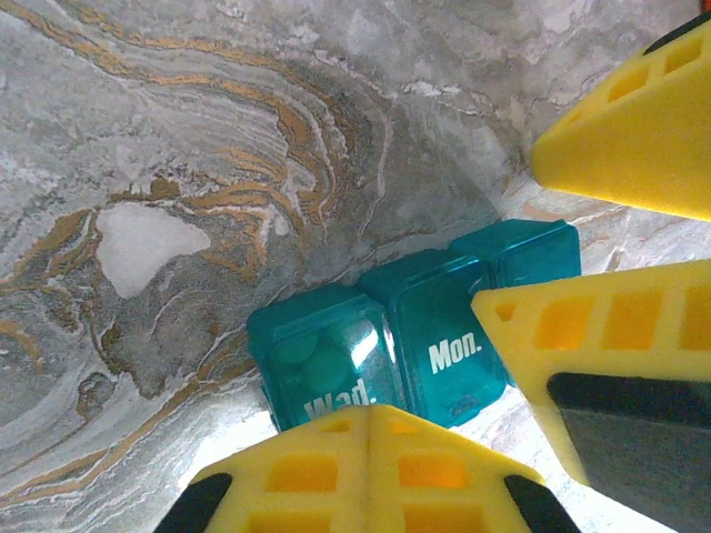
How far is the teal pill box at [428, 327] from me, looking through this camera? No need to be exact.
10 centimeters
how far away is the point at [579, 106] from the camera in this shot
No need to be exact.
12 centimeters
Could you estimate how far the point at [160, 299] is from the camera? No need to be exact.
9 centimeters
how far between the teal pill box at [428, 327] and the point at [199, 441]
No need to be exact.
6 centimeters
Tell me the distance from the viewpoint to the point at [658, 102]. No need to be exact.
10 centimeters
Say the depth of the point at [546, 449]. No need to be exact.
16 centimeters
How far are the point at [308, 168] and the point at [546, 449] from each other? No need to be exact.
14 centimeters
